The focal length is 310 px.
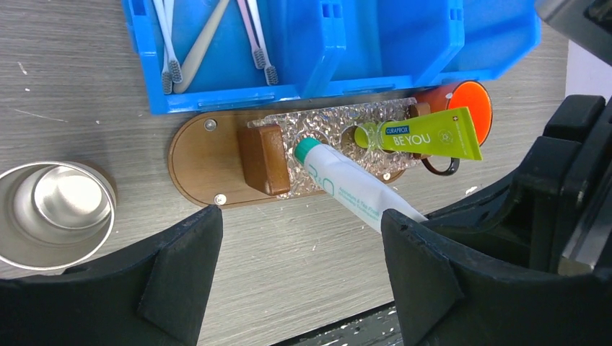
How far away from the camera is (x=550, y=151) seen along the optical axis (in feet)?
0.32

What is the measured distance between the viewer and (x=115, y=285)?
66 mm

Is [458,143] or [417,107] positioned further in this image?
[417,107]

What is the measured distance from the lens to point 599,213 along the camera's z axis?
0.09 metres

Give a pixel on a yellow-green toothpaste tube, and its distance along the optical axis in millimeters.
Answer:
[433,135], 267 millimeters

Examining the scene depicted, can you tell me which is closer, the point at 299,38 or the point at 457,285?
the point at 457,285

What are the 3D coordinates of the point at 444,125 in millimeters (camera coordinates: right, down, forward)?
(114, -41, 253)

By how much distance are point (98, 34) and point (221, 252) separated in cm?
24.8

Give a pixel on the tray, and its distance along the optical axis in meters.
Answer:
(202, 162), 0.311 meters

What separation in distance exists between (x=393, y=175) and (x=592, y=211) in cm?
33.4

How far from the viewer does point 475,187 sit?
0.54 m

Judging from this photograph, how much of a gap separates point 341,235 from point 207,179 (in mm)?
199

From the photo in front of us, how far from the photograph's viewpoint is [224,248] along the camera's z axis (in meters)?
0.36

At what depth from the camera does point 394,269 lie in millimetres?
126

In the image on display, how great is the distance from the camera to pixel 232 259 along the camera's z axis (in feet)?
1.19

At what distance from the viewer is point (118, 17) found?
0.946 feet

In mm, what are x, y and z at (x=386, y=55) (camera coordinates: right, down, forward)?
(106, -158, 409)

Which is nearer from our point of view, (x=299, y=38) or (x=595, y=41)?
(x=595, y=41)

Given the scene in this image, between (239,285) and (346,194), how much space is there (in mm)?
209
